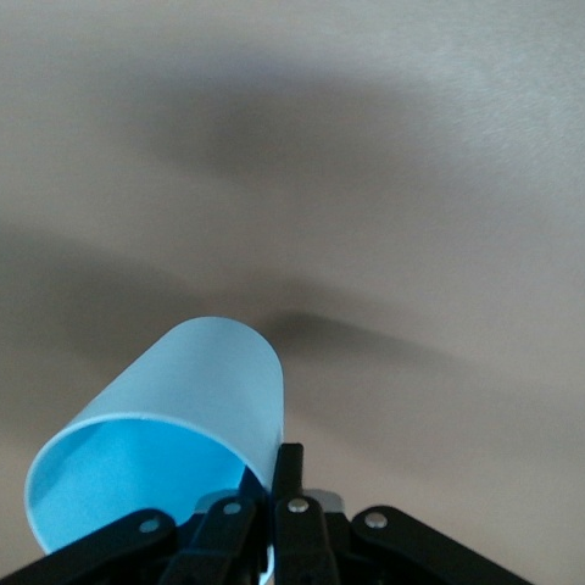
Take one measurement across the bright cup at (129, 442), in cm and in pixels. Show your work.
Actual size: about 8.6 cm
Edges: (25, 482), (281, 384)
Size in pixels = sqrt((281 - 25)^2 + (482 - 384)^2) = 274 px
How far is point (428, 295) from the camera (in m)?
0.216
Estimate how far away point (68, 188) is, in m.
0.220
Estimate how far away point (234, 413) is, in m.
0.135
